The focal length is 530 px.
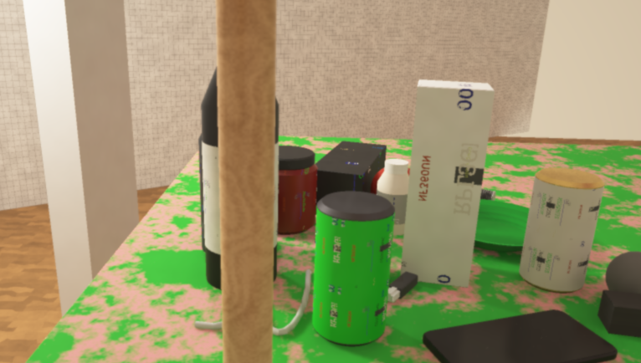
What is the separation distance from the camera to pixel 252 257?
0.26 meters

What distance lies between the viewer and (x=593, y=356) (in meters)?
0.45

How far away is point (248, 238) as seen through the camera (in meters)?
0.26

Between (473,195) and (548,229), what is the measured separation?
8.8 centimetres

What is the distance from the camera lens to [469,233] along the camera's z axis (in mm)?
551

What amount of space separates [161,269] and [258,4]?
41.9 centimetres

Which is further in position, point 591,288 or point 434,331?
point 591,288

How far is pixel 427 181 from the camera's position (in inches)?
21.47

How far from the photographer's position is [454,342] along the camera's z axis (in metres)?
0.46

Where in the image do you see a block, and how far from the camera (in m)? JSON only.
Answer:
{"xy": [629, 314], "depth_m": 0.485}

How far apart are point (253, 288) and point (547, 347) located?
0.31 meters

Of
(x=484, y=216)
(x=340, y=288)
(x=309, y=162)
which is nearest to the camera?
(x=340, y=288)

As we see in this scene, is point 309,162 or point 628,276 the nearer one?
point 628,276

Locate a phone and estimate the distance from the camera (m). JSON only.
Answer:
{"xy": [516, 348], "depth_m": 0.451}

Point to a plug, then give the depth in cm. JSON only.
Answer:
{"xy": [402, 286], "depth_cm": 54.1}

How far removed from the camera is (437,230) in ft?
1.83

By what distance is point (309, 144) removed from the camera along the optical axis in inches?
47.10

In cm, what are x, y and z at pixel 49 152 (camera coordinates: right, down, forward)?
(-76.6, -8.2, 149.3)

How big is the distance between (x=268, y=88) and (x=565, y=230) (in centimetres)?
41.4

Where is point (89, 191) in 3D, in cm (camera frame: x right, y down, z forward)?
(-68.8, 3.1, 157.7)

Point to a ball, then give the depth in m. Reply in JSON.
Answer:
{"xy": [637, 275], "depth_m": 0.520}
